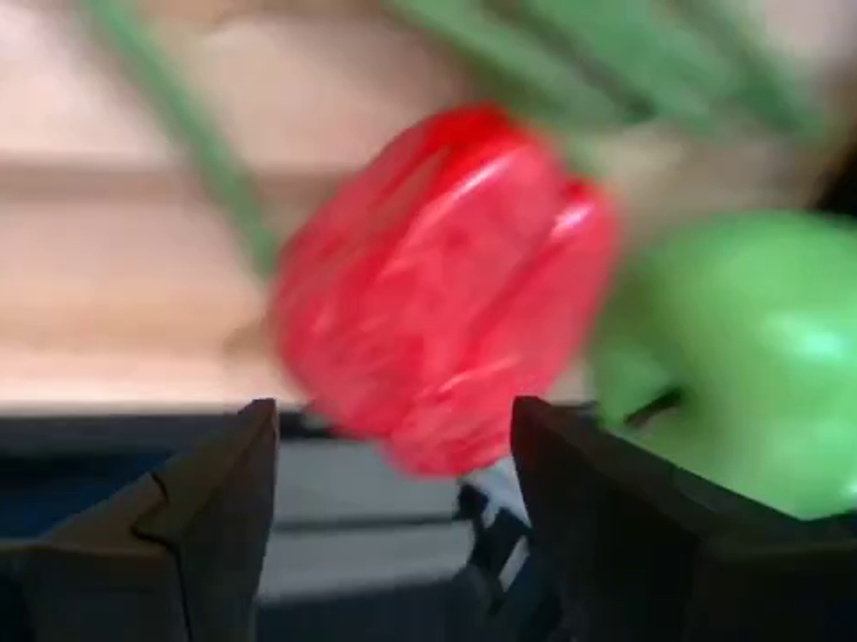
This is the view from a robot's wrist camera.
the red pepper vertical offset from gripper line, gripper frame ... 0.8in up
shift to point the fingers at the green apple ... 3.3in to the right, 0.1in up
approach-axis distance from the fingertips to the red pepper ... 1.0in
fingertips to the green apple along approach axis ... 1.1in
